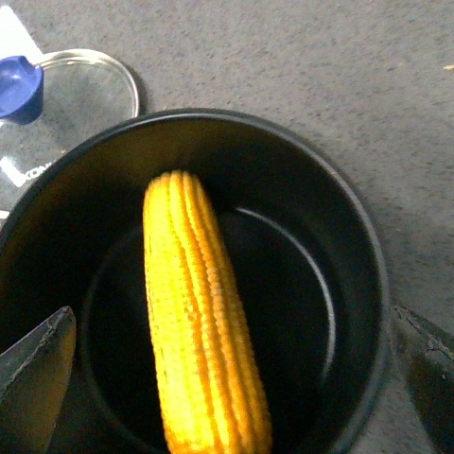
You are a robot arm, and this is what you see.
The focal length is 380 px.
Your fingertips get to the corn at [214, 407] if you move the hand 1 millimeter left, 76 millimeters down and 26 millimeters forward.
